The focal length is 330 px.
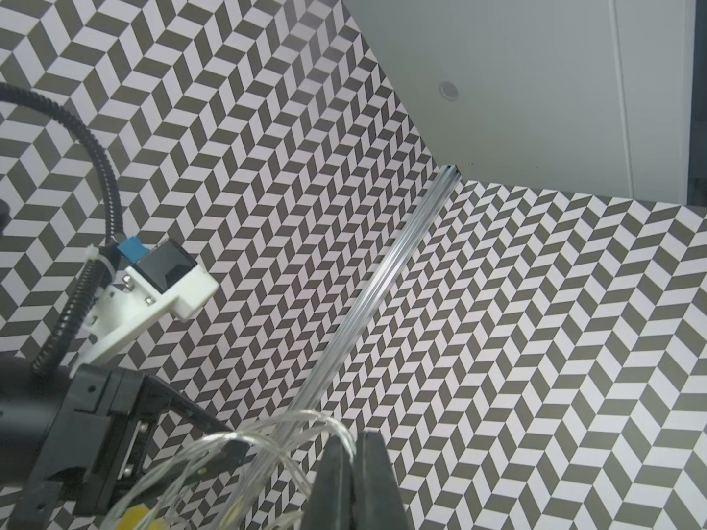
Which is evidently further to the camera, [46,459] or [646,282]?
[646,282]

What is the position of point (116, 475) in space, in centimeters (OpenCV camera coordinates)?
(-13.7, 11.3, 17.6)

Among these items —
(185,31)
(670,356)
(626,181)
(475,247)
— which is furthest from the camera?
(475,247)

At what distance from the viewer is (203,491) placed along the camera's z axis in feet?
1.98

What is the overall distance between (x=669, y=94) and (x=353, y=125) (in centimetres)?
41.6

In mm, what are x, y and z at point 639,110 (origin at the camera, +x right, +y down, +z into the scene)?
(357, -183, 459)

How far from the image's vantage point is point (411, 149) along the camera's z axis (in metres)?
0.72

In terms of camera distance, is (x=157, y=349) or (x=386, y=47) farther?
(x=386, y=47)

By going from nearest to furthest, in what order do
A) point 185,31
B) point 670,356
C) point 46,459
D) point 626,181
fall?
1. point 46,459
2. point 185,31
3. point 670,356
4. point 626,181

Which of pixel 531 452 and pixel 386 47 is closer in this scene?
pixel 531 452

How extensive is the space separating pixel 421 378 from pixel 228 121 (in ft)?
1.69

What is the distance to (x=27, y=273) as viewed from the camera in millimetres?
365

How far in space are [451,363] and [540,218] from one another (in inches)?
11.55

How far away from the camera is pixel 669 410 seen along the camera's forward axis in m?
0.45

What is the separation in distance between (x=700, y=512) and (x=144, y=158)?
0.76 m

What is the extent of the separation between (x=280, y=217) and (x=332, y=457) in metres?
0.52

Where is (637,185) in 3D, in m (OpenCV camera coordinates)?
(0.428, -0.115, 0.556)

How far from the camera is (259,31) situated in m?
0.47

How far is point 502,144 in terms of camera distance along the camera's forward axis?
626 millimetres

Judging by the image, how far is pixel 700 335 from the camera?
467 mm

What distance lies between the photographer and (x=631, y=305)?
51.7cm

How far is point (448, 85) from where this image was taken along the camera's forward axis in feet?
1.92

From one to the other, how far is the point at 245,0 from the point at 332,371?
61.5 centimetres
